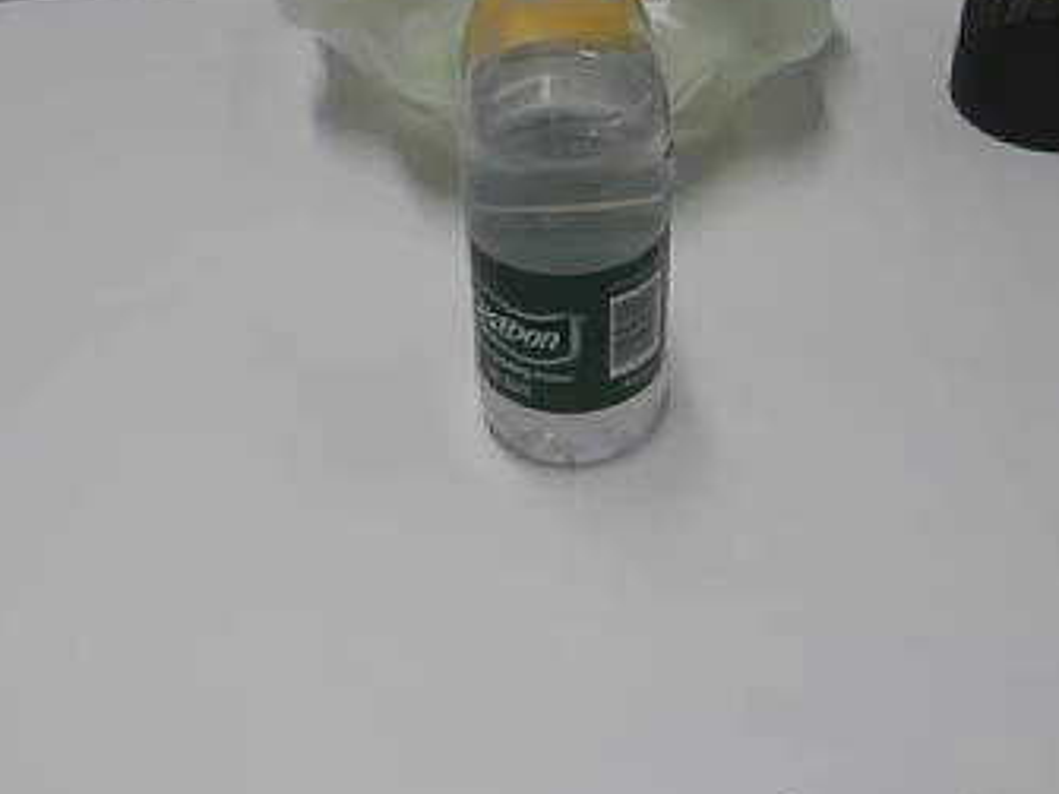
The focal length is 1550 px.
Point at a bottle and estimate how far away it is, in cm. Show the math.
Location: (567, 96)
Endpoints: (466, 159), (671, 159)
Apparent size = 671 − 466 = 205 px
Real size ≈ 5.5 cm
Depth = focal length × real size / apparent size = 1550 × 5.5 / 205 = 41.6 cm
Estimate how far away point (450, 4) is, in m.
0.647
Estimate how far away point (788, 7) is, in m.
0.581
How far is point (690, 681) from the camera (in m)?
0.426
